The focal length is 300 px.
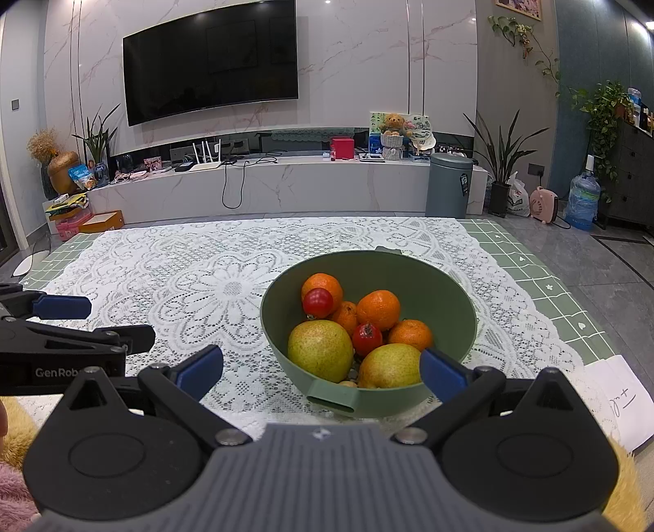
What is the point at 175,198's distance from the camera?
1.808 meters

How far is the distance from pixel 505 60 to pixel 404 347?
2339 mm

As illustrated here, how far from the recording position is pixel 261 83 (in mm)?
1592

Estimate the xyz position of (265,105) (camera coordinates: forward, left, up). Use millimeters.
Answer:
(1746, 370, 1098)

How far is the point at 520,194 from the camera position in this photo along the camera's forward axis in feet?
5.821

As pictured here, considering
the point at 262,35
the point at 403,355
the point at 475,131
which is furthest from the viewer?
the point at 475,131

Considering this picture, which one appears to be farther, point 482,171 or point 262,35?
point 482,171

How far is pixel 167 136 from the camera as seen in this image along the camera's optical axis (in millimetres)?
1831

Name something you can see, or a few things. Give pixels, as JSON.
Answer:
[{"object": "paper", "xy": [625, 403]}]

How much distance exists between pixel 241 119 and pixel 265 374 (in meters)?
1.928

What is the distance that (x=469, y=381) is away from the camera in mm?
88

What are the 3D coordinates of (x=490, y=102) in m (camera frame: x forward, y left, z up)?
(1.654, -1.172, 1.211)

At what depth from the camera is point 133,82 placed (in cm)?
150.0

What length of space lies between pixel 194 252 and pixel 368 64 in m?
1.745

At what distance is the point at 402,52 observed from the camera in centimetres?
153.5

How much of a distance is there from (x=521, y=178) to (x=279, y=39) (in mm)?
1998

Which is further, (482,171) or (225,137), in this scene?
(225,137)

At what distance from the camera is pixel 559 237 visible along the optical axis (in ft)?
5.188
